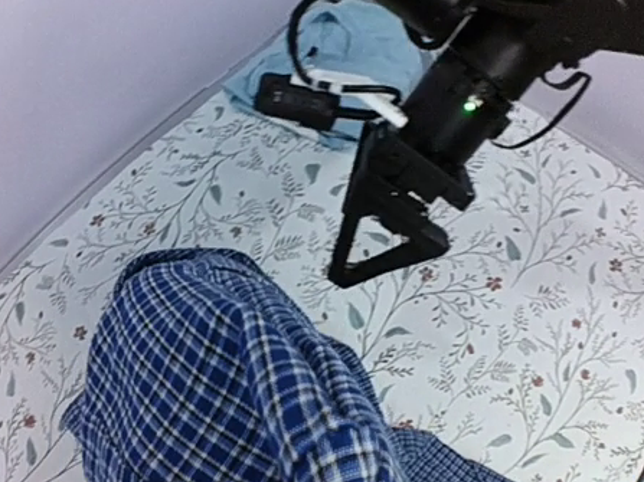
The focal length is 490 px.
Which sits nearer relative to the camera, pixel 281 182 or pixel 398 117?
pixel 398 117

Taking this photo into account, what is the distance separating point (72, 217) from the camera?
0.57 metres

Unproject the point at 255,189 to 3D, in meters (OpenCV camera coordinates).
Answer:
(-0.079, -0.061, 0.577)

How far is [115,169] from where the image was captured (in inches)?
23.68

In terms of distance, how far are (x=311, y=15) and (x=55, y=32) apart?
16.01 inches

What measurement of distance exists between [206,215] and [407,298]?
247 mm

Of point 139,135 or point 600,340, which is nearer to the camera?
point 600,340

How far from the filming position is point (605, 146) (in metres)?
0.61

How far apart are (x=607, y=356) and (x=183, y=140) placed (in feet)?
1.89

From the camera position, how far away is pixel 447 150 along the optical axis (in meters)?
0.28

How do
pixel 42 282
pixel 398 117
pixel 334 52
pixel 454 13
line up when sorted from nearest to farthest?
pixel 454 13, pixel 398 117, pixel 42 282, pixel 334 52

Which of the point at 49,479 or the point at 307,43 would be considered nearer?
the point at 49,479

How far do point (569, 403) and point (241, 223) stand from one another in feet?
1.34

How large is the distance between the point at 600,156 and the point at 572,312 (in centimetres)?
24.0

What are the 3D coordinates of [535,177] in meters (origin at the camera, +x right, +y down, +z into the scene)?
(0.267, -0.078, 0.572)

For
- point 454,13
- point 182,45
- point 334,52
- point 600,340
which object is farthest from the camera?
point 334,52

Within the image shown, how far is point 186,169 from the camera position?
0.59 meters

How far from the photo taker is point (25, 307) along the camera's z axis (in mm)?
510

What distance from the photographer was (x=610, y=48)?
206mm

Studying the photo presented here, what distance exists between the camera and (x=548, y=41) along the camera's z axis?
21.8cm

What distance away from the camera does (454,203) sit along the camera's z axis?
27.8 centimetres

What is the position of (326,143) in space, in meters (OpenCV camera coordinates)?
(0.006, -0.122, 0.605)

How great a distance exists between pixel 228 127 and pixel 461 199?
42.5 centimetres
